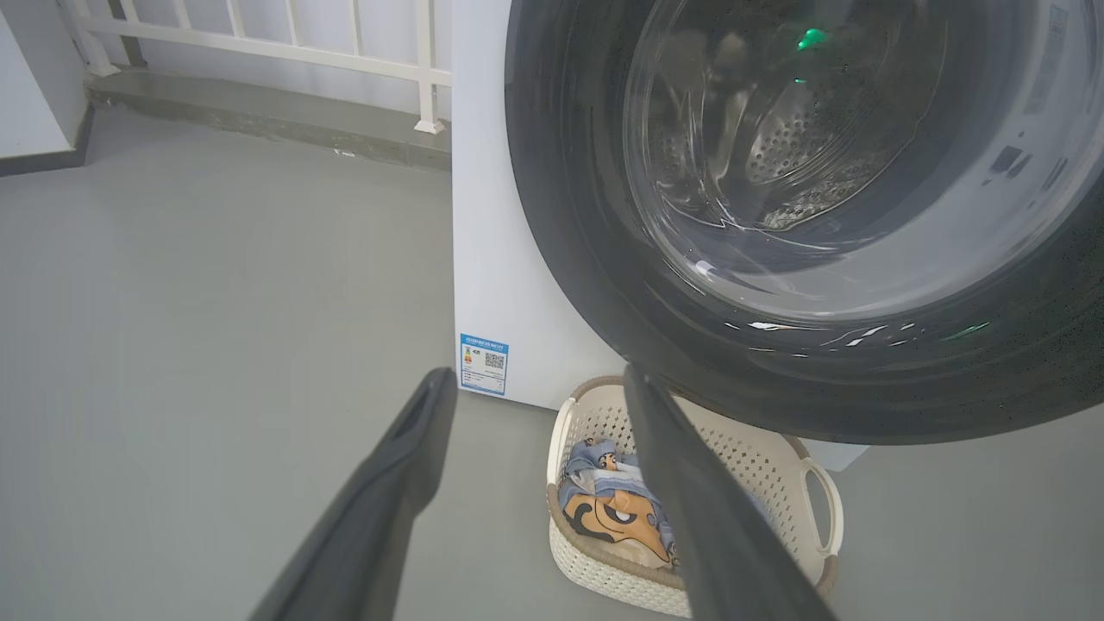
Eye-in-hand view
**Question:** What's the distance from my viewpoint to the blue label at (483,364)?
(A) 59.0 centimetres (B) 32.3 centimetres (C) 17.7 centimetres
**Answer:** A

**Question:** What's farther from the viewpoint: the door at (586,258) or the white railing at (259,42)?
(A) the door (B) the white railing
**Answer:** B

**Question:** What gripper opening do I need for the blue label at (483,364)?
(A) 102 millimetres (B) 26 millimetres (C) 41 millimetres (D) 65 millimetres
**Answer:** D

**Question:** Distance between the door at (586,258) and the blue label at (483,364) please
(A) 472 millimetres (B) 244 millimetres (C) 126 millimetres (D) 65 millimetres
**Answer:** B

